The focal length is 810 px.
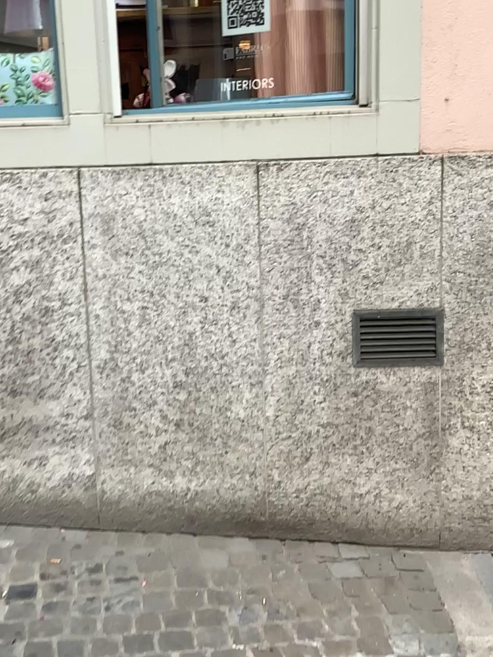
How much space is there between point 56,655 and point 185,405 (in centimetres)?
96

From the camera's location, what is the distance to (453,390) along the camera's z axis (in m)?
2.90

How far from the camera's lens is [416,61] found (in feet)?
8.85

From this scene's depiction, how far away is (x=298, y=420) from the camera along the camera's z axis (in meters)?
2.95

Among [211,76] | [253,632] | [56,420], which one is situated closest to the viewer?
[253,632]

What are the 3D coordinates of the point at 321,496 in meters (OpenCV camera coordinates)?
(0.27, 0.61, 3.00)

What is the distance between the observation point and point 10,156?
2.77 metres

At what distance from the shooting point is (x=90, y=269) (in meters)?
2.83

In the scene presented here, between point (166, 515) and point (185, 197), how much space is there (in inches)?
46.3

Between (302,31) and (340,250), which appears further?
(302,31)

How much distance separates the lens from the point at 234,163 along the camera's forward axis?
276cm

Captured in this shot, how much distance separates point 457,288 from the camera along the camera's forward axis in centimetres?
283

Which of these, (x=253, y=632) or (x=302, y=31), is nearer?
(x=253, y=632)

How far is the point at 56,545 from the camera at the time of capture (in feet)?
9.39

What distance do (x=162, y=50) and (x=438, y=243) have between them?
139 centimetres

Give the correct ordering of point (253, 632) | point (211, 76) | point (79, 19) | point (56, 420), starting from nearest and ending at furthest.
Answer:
point (253, 632), point (79, 19), point (56, 420), point (211, 76)

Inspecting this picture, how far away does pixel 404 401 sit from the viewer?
9.57 ft

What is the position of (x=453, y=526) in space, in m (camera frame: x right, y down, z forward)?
(0.75, 0.72, 3.01)

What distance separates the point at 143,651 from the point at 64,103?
1838mm

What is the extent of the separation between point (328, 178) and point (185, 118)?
54 cm

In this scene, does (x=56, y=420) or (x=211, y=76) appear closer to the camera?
(x=56, y=420)

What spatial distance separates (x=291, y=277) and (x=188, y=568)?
1.06 meters

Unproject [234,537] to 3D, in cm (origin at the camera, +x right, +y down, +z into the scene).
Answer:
(-5, 77, 302)
